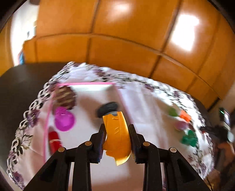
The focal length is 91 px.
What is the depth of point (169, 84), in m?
0.56
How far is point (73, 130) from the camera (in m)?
0.18
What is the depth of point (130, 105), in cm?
28.4
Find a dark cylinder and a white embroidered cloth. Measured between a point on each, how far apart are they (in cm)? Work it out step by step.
Dark cylinder: pixel (108, 109), depth: about 18.1 cm
White embroidered cloth: pixel (141, 102), depth: about 30.8 cm
Offset in the image plane: about 10.3 cm
Depth offset = 30.8 - 18.1 = 12.7 cm
Total distance = sqrt(offset in the image plane^2 + depth offset^2) = sqrt(10.3^2 + 12.7^2) = 16.4 cm
